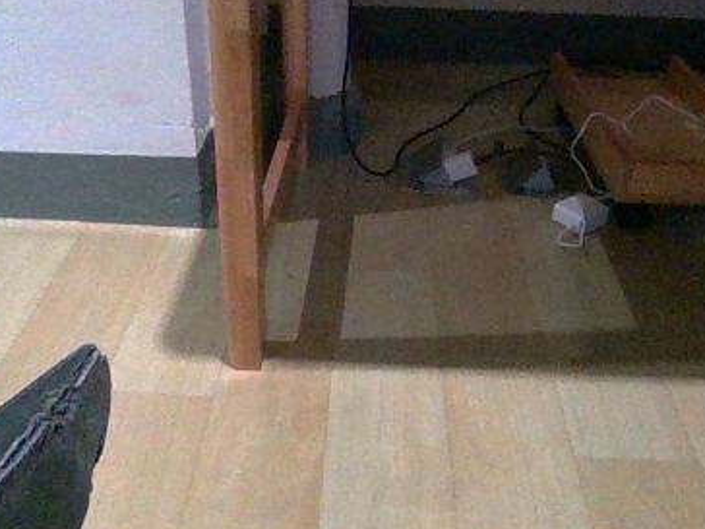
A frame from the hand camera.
Order the spot at pixel column 214, row 466 and the spot at pixel column 481, row 303 by distance to the camera: which is closest?
a) the spot at pixel column 214, row 466 b) the spot at pixel column 481, row 303
a)

distance camera the spot at pixel column 502, row 107
a) 66.1 centimeters b) 141.0 centimeters
b)

Depth reading at the spot at pixel column 587, row 365?
a) 156.5 centimeters b) 86.3 centimeters
b)

From this vantage point, how far off is the spot at pixel column 173, row 82?
a) 175.5 centimeters b) 108.3 centimeters c) 66.9 centimeters
b)

camera-to-spot at pixel column 618, row 200 minus camera-to-spot at pixel column 264, row 324?
a) 24.6 centimeters b) 39.7 centimeters
a)

How far does the spot at pixel column 214, row 466 sit from the spot at pixel column 502, row 107?
a) 164.6 centimeters b) 91.9 centimeters c) 51.3 centimeters
b)

